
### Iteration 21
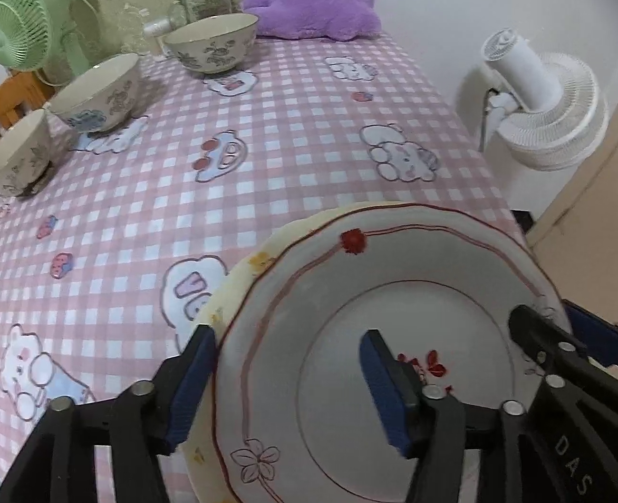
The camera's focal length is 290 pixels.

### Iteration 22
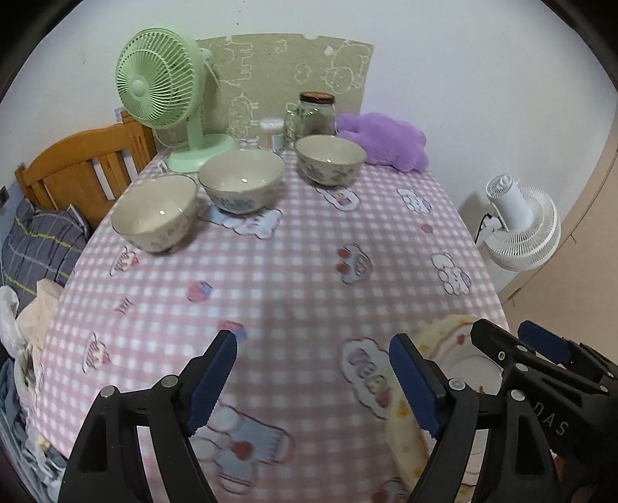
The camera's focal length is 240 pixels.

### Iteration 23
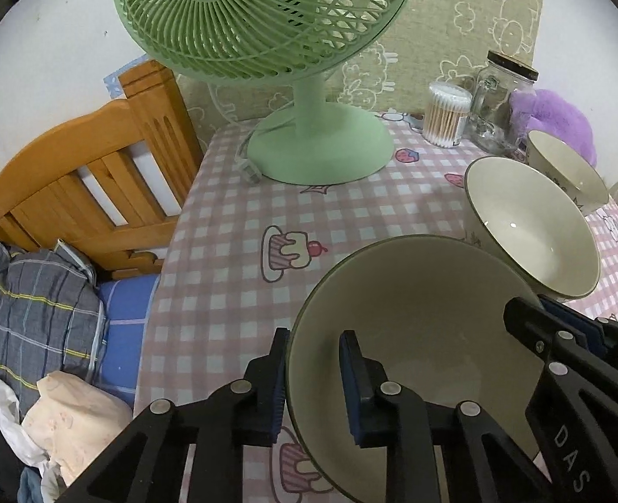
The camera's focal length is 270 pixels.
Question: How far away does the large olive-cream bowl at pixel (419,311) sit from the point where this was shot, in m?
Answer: 0.132

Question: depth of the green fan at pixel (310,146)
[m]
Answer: 0.260

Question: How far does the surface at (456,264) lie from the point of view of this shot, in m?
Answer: 0.120

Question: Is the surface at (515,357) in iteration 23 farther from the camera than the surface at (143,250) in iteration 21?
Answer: no

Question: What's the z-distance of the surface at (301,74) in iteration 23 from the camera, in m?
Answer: 0.160

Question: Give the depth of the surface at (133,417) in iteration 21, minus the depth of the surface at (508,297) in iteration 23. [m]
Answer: -0.049

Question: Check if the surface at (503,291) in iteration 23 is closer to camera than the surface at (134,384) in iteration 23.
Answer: yes

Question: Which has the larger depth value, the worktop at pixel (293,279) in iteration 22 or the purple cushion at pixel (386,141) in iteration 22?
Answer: purple cushion

